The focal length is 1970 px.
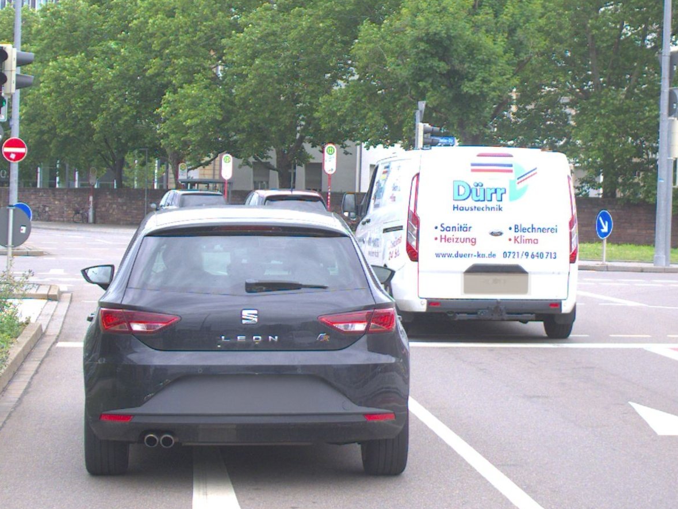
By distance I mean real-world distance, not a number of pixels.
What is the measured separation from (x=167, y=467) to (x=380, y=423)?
1050 mm

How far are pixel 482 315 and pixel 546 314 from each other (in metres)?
0.63

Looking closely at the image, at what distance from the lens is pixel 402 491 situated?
10.0m

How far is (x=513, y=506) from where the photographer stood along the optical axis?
1008 centimetres

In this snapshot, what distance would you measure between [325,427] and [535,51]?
66784mm

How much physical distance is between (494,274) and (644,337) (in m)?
3.18

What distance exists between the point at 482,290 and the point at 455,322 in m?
0.93

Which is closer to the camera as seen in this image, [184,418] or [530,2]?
[184,418]

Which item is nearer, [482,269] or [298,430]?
[298,430]

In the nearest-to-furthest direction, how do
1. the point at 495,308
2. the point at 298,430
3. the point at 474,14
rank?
the point at 298,430, the point at 495,308, the point at 474,14

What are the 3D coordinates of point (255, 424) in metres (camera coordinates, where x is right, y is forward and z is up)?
(-0.39, 9.22, -0.79)

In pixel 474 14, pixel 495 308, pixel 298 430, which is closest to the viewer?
pixel 298 430

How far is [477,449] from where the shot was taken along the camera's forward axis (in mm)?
12232

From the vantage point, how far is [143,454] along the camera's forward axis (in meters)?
9.48

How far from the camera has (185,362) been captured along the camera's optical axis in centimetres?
947

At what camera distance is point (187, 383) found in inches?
372

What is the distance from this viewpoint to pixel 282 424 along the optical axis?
943cm

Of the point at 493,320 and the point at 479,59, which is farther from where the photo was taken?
the point at 479,59

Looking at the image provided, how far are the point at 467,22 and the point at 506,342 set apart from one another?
51.2 m

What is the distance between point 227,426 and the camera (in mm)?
9464

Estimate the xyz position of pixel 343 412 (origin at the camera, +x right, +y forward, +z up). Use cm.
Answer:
(2, 950, -76)

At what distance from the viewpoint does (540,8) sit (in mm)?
75868

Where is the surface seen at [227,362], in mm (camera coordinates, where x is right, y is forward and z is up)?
(-536, 9454, -514)
